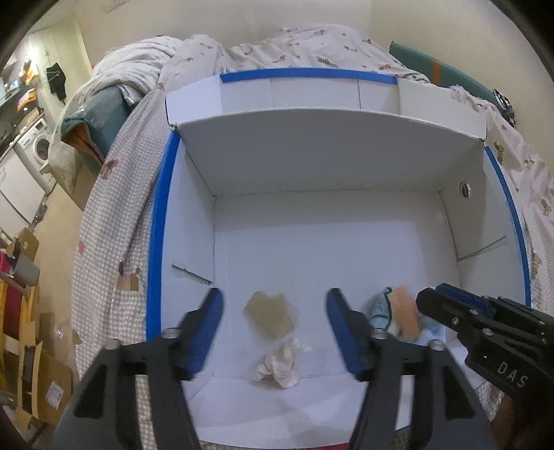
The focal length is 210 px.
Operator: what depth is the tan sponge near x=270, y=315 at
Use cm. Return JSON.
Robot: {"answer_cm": 20.7}
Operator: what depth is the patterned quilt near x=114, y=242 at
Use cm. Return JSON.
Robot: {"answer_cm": 25.9}
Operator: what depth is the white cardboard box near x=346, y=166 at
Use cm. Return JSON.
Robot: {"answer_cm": 21.2}
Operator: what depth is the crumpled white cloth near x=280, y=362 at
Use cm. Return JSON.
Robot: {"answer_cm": 15.9}
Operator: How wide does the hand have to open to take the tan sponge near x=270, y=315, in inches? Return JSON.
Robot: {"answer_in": 1.8}
